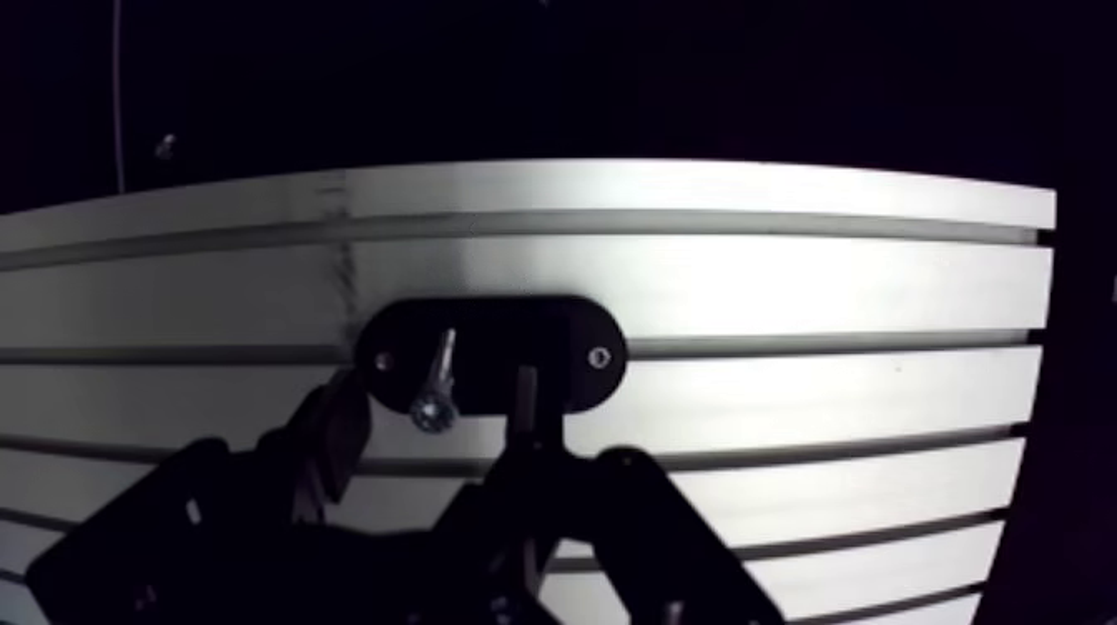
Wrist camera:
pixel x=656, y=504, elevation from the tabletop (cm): 14
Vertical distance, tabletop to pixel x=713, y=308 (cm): 0
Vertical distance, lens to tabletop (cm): 24
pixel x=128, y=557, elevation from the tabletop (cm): 16
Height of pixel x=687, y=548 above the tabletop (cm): 15
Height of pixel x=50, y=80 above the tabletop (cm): 0
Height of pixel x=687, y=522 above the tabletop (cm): 15
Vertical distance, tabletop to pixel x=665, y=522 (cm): 14
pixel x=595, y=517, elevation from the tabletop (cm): 13
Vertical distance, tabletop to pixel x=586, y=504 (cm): 13
